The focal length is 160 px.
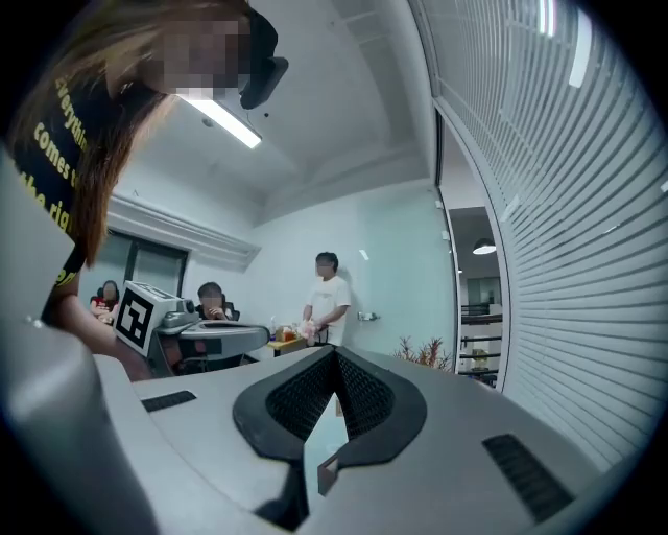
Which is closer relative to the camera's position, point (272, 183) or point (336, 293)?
point (336, 293)

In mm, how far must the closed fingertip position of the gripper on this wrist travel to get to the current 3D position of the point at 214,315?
1248

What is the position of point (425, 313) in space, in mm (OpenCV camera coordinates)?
(800, 401, 1261)

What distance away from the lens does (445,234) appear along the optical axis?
1267mm

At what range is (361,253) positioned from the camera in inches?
64.59

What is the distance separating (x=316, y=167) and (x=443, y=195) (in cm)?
197.6

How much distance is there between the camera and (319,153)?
2.112 m

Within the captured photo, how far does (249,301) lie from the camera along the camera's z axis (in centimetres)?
245.8

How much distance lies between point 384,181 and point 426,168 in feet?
1.816

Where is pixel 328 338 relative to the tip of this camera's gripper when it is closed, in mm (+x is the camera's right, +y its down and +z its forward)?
(-56, 599, 1307)

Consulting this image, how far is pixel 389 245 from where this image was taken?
1514 millimetres

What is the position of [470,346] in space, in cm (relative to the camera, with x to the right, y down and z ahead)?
(142.6, 81.9, 126.2)

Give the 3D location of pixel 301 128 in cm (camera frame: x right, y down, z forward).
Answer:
(-45.2, -188.2, 167.6)

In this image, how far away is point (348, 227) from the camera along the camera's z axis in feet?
5.843

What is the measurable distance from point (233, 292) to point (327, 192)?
2.261 m

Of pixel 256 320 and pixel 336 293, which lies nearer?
pixel 336 293

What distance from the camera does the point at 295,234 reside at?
7.117ft

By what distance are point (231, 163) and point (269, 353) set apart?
303.9 centimetres

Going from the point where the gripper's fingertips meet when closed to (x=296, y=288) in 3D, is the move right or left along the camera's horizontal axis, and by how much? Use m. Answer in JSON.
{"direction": "left", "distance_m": 0.480}

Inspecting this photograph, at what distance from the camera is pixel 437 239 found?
130.2 cm

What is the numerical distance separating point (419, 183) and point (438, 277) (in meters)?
1.019

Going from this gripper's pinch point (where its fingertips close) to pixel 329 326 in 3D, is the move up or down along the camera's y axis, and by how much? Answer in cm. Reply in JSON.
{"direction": "down", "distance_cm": 49.8}

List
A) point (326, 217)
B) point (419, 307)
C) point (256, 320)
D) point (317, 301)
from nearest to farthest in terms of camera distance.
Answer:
point (419, 307) → point (317, 301) → point (326, 217) → point (256, 320)

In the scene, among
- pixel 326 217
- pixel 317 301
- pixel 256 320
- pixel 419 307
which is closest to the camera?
pixel 419 307

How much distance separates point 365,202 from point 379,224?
0.345 m

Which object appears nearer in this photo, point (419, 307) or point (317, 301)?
point (419, 307)

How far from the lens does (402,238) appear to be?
1.465 metres
